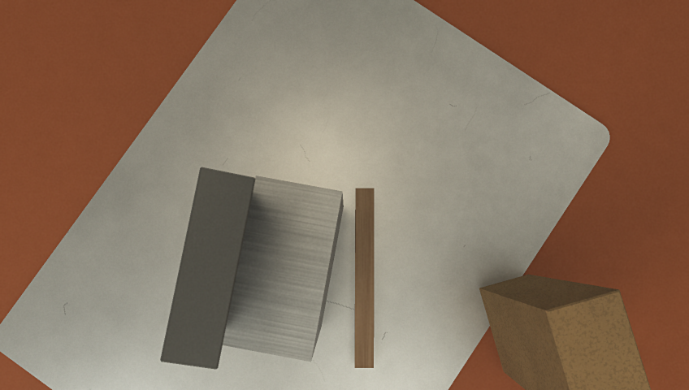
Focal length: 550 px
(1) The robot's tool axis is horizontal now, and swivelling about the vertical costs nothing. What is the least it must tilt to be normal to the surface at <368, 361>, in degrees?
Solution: 90
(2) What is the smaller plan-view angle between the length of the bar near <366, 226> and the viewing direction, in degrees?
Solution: 2
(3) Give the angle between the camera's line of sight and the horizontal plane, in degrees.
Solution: 85
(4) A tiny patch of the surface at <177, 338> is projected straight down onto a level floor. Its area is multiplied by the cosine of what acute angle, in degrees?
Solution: 11
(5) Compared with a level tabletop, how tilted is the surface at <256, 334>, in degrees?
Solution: 0
